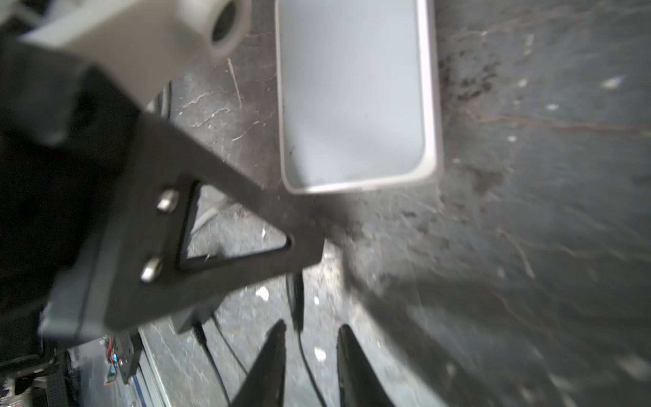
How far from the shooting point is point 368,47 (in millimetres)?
87

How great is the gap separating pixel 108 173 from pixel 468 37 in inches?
5.15

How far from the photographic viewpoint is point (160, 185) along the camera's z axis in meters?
0.071

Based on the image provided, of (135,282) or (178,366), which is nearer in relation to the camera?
(135,282)

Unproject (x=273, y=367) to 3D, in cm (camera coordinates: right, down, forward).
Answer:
(-1.2, 4.6, 6.8)

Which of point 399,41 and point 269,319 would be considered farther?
point 269,319

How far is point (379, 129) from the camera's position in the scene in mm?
84

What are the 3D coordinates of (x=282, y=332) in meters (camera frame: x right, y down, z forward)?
(-0.011, 0.046, 0.087)

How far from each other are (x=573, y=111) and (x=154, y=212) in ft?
0.435

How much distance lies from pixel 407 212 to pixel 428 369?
61 mm

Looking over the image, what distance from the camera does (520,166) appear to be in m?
0.078

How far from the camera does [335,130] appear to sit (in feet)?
0.314

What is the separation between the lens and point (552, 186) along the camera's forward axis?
7.3 centimetres

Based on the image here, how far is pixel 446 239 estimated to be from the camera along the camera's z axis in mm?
91

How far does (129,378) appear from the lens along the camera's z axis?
0.300 m

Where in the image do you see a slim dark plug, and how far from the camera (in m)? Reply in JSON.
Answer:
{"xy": [295, 303], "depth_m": 0.136}

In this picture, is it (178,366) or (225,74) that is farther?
(178,366)

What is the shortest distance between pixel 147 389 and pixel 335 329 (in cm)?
31.2
